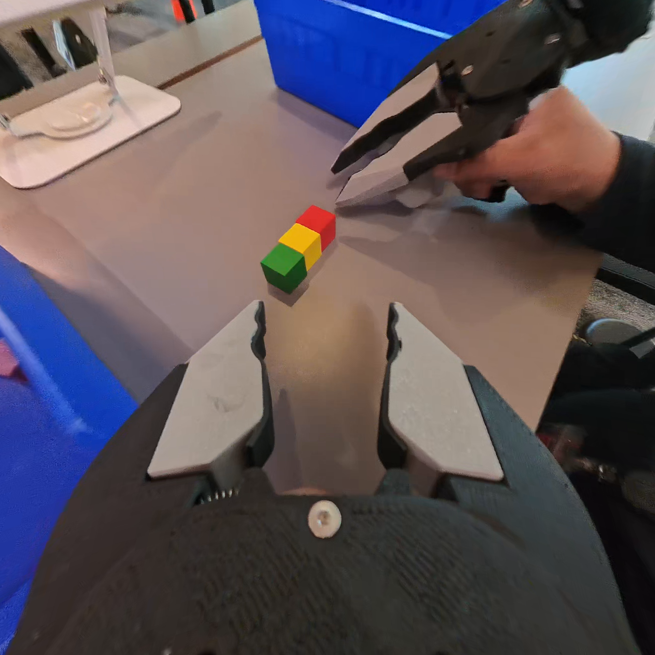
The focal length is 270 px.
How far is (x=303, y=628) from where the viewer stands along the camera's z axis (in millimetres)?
38

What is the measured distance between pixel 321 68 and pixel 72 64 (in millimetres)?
2140

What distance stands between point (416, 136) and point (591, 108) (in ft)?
1.128

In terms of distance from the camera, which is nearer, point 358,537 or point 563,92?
point 358,537

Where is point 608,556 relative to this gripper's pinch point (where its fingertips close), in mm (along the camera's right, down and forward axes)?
(186, 166, 29)

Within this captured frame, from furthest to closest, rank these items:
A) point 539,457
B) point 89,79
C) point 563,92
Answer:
point 89,79, point 563,92, point 539,457

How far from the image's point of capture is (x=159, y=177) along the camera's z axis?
0.307 m

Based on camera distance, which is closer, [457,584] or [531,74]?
[457,584]

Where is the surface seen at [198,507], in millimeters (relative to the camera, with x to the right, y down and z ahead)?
(-24, 34, 51)

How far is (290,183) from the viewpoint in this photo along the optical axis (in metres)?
0.296

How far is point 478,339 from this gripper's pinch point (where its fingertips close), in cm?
12.6

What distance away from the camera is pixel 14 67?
119.6cm

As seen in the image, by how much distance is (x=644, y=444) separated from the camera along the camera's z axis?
21.3cm

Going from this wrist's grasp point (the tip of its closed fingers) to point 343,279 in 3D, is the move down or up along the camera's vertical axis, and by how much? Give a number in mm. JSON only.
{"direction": "up", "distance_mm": 26}

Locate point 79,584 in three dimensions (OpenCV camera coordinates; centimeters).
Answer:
(-4.1, 4.2, 4.5)

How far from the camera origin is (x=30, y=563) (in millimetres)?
148

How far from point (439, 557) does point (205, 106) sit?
0.512 metres

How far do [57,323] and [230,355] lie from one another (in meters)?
0.161

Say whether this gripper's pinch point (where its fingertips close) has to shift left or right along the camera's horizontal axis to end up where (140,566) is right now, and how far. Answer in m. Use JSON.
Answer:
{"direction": "left", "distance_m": 0.030}

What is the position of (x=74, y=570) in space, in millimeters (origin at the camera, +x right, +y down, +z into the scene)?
(-43, 41, 46)

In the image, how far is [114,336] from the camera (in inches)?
8.43

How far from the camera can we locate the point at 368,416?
0.181 m

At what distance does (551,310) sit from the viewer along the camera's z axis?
21.4cm

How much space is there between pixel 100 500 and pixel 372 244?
0.795ft

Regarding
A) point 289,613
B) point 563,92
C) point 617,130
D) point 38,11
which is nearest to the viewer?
point 289,613

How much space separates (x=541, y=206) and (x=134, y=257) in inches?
15.33

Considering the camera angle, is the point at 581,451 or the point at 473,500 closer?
the point at 473,500
